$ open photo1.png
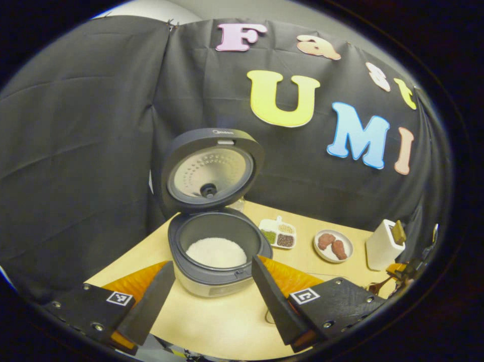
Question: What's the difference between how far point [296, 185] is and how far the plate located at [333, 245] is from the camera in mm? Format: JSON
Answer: {"estimate_mm": 248}

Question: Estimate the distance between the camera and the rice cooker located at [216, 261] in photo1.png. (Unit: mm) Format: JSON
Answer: {"estimate_mm": 376}

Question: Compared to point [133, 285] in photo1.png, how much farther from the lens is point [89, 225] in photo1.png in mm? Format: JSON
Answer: {"estimate_mm": 428}

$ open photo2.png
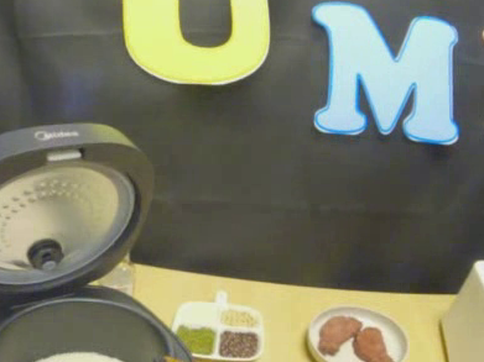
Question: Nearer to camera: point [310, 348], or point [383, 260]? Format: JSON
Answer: {"estimate": "point [310, 348]"}

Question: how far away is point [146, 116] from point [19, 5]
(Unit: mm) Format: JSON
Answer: {"estimate_mm": 418}

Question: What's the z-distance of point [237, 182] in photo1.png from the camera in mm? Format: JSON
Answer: {"estimate_mm": 426}

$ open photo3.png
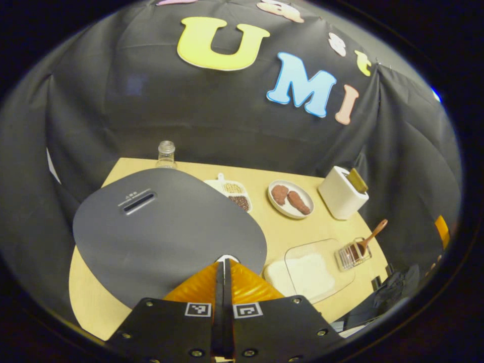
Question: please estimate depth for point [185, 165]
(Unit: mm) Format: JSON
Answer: {"estimate_mm": 656}

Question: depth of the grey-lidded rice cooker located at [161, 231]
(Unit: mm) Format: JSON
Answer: {"estimate_mm": 163}

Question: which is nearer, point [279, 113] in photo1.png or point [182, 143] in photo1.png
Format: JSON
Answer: {"estimate": "point [182, 143] in photo1.png"}

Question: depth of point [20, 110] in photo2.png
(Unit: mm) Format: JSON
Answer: {"estimate_mm": 780}

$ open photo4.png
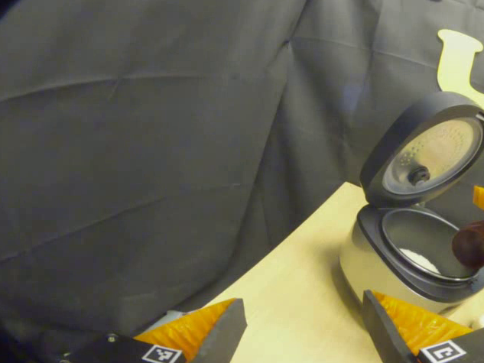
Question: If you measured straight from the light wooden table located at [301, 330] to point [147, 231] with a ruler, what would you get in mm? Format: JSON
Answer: {"estimate_mm": 556}

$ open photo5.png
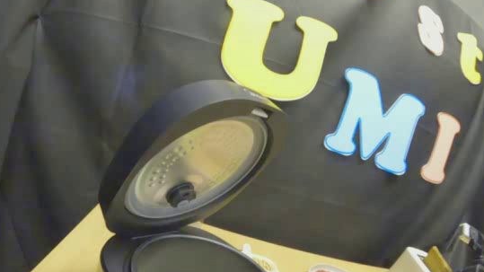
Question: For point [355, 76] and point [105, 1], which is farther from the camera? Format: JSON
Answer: {"estimate": "point [355, 76]"}

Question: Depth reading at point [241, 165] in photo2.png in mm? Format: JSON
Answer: {"estimate_mm": 861}

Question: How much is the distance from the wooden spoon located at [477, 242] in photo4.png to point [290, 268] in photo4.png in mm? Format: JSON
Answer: {"estimate_mm": 336}

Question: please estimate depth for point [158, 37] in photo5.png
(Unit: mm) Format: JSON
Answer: {"estimate_mm": 774}

